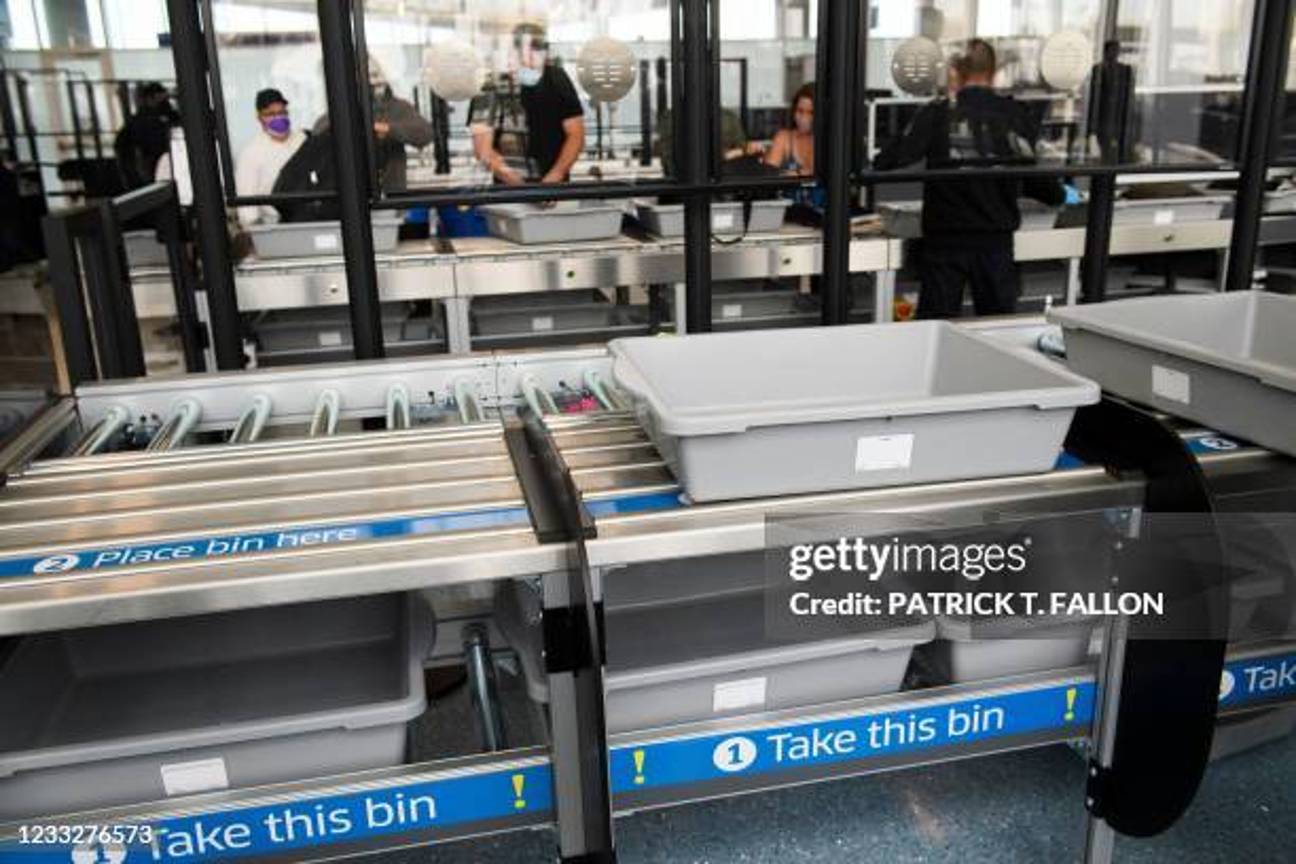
[INFO] the blue label strip at <854, 738> depth (from camera): 2.55 metres
[INFO] the gray plastic bin at <848, 407> depth (from camera): 2.32 metres
[INFO] estimated 3D distance, the blue label strip at <854, 738> to the gray plastic bin at <848, 407>: 0.55 metres
[INFO] shallower of the surface at <856, 426> and the surface at <748, 348>: the surface at <856, 426>
[INFO] farther of the surface at <839, 39> and the surface at <276, 738>: the surface at <839, 39>
